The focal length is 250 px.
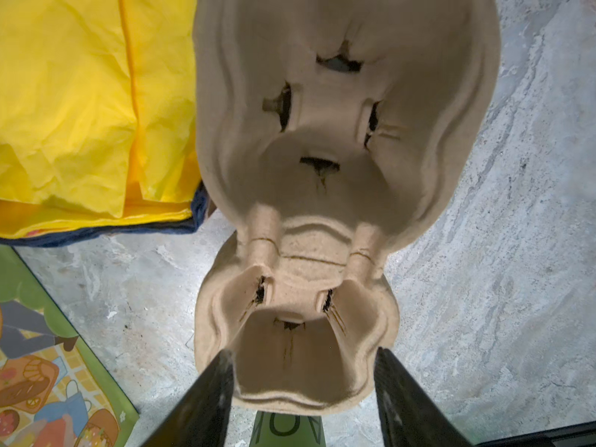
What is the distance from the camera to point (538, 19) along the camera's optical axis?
0.146m

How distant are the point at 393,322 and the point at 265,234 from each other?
77 mm

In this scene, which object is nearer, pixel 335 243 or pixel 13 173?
pixel 335 243

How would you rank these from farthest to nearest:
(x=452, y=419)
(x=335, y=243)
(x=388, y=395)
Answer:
1. (x=452, y=419)
2. (x=335, y=243)
3. (x=388, y=395)

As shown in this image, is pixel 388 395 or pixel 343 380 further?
pixel 343 380

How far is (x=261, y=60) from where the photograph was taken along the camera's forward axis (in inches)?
3.85

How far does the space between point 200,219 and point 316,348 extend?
0.365 feet

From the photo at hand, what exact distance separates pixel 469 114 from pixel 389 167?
3.7 cm

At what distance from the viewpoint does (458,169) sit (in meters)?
0.097

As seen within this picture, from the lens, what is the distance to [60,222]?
128 mm

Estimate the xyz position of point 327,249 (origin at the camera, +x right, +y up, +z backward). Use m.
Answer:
(0.013, -0.010, -0.110)

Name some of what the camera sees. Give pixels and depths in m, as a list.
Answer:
- brown pulp cup carrier (322, 155): 0.133 m

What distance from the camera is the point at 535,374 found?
0.843ft

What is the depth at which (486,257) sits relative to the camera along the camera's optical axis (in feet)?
0.672

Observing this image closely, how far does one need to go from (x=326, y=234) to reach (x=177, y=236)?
0.448 ft

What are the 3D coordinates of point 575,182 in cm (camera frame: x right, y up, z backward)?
(20.5, 2.8, -18.3)

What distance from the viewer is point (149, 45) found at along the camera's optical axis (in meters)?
0.109

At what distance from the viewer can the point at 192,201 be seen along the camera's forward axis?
120 mm
